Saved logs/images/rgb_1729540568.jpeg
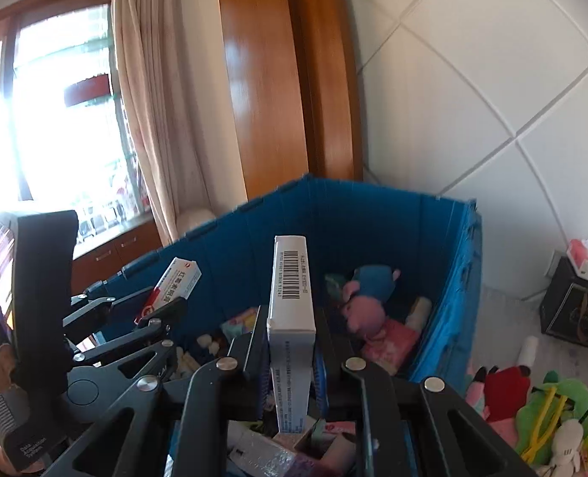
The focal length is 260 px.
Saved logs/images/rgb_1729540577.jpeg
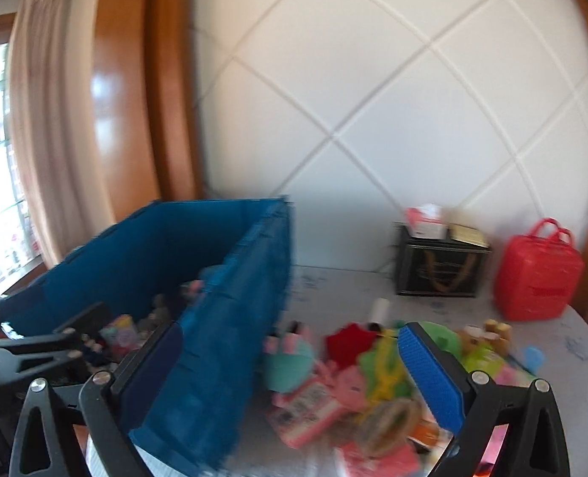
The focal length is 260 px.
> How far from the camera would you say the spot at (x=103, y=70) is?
About 54.1 cm from the camera.
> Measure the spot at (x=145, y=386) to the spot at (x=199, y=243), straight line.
Around 62.8 cm, point to point.
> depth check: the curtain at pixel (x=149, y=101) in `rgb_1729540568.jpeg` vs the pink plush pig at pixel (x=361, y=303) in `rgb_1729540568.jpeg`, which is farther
Farther: the curtain
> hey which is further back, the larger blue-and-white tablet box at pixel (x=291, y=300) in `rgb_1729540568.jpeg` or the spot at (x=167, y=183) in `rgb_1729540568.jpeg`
The spot at (x=167, y=183) in `rgb_1729540568.jpeg`.
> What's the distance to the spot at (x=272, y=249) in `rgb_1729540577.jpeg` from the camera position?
Estimated at 46.0 cm.
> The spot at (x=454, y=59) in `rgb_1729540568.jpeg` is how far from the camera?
It's roughly 40.6 cm from the lens.
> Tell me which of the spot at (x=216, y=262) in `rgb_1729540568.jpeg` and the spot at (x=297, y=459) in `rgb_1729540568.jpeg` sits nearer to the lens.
The spot at (x=297, y=459) in `rgb_1729540568.jpeg` is closest.
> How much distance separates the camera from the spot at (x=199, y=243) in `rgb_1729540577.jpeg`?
Depth: 66.2 cm.
